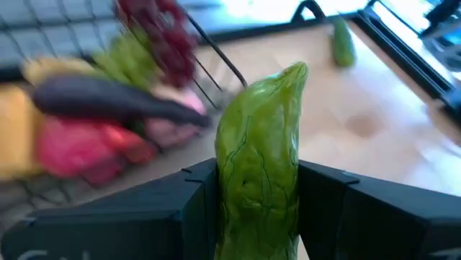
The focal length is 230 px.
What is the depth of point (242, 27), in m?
0.494
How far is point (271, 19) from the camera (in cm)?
54.7
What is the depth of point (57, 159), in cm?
21.3
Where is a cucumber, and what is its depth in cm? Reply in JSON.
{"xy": [343, 43], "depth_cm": 53.2}
